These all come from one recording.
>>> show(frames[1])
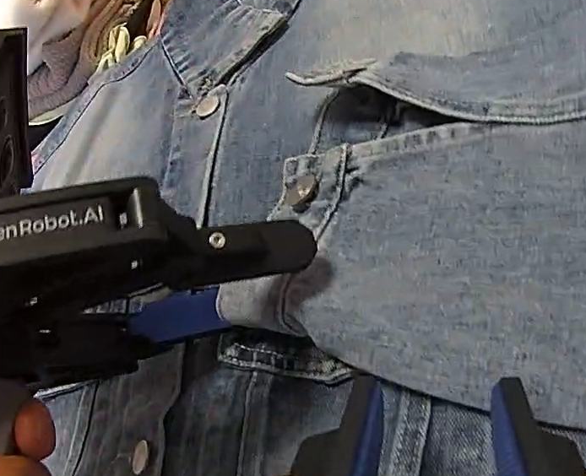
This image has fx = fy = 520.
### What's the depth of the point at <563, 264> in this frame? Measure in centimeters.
14.6 cm

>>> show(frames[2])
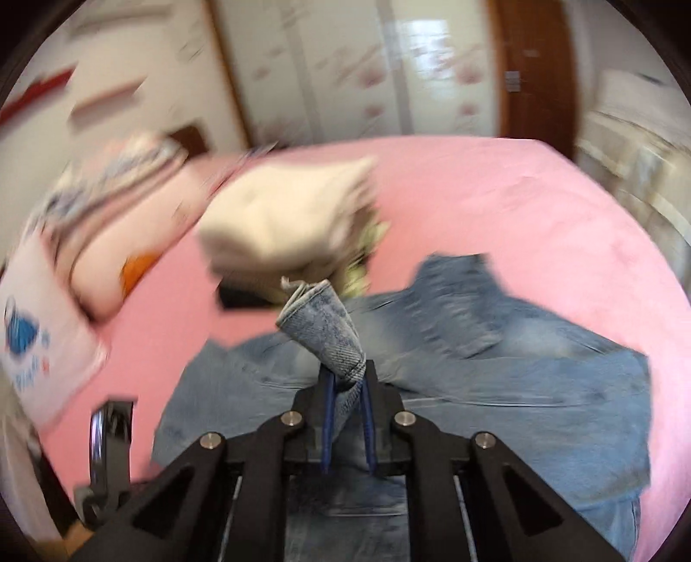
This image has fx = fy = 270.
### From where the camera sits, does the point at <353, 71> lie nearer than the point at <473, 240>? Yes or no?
no

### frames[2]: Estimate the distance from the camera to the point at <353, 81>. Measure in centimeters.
142.6 cm

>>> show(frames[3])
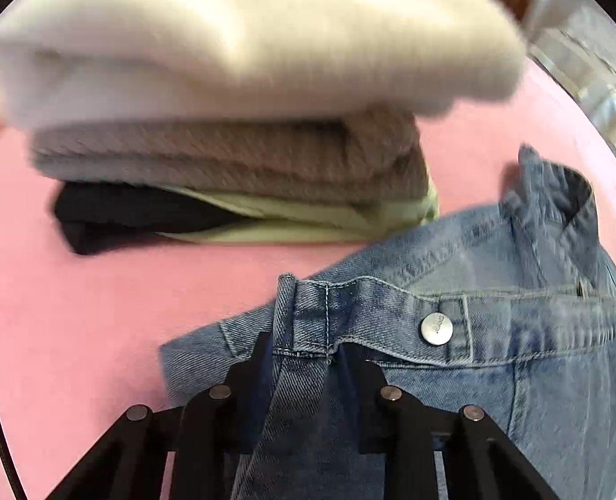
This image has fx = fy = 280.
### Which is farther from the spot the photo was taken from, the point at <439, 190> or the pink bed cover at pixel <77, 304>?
the point at <439, 190>

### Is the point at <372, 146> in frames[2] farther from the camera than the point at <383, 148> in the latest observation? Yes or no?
yes

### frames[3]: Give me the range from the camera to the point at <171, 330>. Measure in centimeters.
14.3 cm

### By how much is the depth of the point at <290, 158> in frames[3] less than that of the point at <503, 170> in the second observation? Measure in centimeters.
53.3 cm

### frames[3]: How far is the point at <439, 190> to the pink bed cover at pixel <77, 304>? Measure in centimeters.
29.2 cm

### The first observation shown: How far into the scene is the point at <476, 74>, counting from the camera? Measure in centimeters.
20.0 cm

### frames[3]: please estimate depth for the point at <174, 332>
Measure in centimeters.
14.2 cm

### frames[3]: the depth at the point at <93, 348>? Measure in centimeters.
13.0 cm

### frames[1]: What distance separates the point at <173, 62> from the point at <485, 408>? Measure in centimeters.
32.1 cm

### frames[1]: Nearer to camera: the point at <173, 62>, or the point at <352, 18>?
the point at <352, 18>

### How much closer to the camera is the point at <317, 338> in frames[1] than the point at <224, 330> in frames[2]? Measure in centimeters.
22.8 cm

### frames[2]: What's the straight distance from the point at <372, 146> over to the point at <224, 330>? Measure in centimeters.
106.3 cm

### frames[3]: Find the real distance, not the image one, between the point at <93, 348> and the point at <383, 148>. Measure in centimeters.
21.0 cm

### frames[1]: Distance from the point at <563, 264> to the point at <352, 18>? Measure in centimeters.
19.6 cm

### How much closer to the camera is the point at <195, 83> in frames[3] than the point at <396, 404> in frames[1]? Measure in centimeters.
6.4 cm

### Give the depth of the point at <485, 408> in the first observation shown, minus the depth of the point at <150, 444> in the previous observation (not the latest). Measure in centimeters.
-12.0 cm

